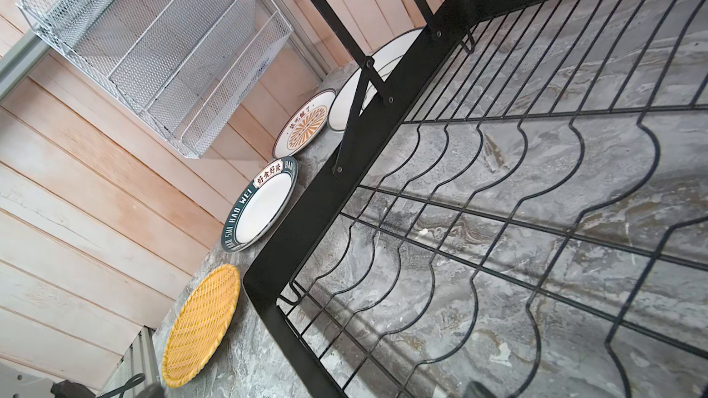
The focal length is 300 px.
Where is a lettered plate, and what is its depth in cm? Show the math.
Pixel: (263, 204)
Edges: (223, 248), (298, 164)
Size in the image = √((298 - 223)² + (248 - 164)²) = 113 px
Actual size ≈ 19.8 cm
Distance from the camera = focal length · actual size / size in the image = 300 · 19.8 / 113 = 52.6 cm
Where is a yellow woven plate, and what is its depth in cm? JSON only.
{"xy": [201, 325], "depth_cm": 47.3}
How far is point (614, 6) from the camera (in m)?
0.26
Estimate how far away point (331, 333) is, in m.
0.29
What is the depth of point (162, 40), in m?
0.51
